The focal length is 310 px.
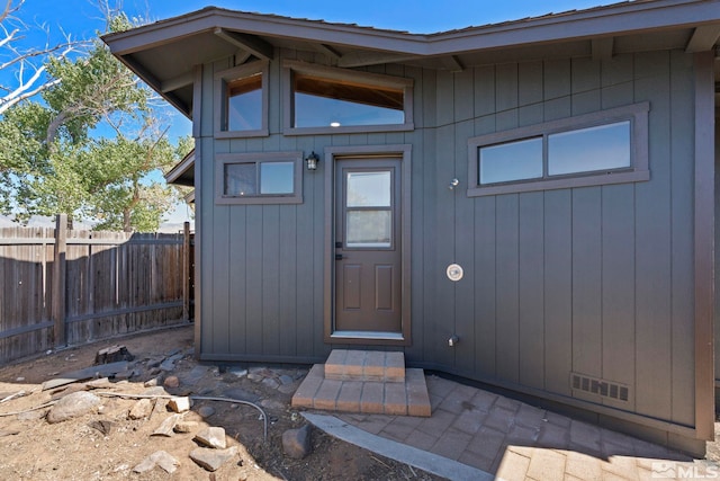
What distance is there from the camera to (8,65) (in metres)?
10.2

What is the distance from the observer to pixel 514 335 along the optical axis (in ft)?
8.60

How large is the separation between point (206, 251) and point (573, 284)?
3401 mm

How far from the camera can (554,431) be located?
216cm

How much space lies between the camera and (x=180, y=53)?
3.29 meters

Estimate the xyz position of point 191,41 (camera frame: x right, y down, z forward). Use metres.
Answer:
(-1.69, -2.00, 3.14)

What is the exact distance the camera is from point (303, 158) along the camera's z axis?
10.5 ft

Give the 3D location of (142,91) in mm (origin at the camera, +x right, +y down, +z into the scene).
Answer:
(-7475, -5099, 10727)

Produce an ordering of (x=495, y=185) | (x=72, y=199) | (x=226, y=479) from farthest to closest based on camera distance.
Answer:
(x=72, y=199) → (x=495, y=185) → (x=226, y=479)

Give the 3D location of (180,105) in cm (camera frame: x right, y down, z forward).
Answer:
(-245, -184, 427)

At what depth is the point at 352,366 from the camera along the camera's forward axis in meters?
2.71

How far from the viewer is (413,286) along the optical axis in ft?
10.1

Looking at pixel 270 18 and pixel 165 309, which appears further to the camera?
pixel 165 309

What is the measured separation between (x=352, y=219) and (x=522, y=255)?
1603 millimetres

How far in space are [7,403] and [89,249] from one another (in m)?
2.32

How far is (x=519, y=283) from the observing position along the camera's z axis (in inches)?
103

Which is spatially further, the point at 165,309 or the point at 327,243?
the point at 165,309

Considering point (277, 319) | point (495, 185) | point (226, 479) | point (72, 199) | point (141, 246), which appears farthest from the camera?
point (72, 199)

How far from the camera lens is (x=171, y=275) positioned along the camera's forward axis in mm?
5227

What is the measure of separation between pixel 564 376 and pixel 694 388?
71 centimetres

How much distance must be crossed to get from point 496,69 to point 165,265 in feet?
17.7

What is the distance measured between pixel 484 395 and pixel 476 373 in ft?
0.67

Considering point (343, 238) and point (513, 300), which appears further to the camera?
point (343, 238)
